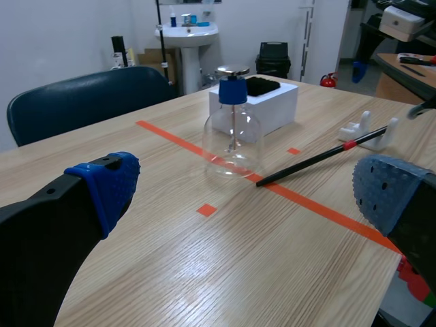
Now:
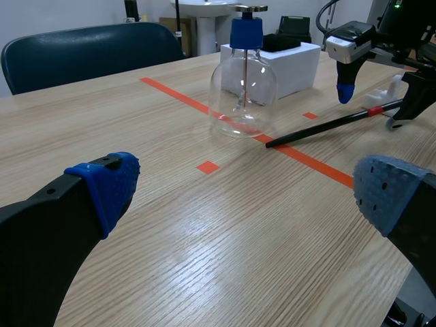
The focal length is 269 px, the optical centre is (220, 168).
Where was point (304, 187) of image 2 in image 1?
[292, 223]
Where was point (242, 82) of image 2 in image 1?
[231, 131]
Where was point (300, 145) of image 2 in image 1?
[287, 182]
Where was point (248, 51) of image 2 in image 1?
[235, 106]
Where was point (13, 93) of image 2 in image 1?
[18, 145]
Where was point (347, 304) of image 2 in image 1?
out of view
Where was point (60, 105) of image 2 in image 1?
[65, 155]
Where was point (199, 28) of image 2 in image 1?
[184, 58]
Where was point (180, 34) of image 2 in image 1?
[166, 65]
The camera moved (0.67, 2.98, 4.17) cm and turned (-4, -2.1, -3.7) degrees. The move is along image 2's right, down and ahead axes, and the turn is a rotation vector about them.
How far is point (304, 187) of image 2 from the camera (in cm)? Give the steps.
In image 1: (292, 223)
Lens distortion: small
Corrected for the turn = (292, 223) rotated by (4, 2.1, 3.7) degrees = (299, 209)
Parallax in y = 209 - 187 = 22 px
Pixels from centre = 209 - 168 = 41 px
Depth = (focal length · move down - pixels from centre · move ahead) / parallax = (269 · 2.98 - 41 · 4.17) / 22 = (801.62 - 170.97) / 22 = 630.65 / 22 = 28.7 cm
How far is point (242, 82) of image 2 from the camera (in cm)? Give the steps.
In image 1: (231, 131)
Lens distortion: small
Corrected for the turn = (231, 131) rotated by (4, 2.1, 3.7) degrees = (244, 113)
Parallax in y = 113 - 82 = 31 px
Pixels from centre = 113 - 168 = -55 px
Depth = (focal length · move down - pixels from centre · move ahead) / parallax = (269 · 2.98 - (-55) · 4.17) / 31 = (801.62 - (-229.35)) / 31 = 1030.97 / 31 = 33.3 cm
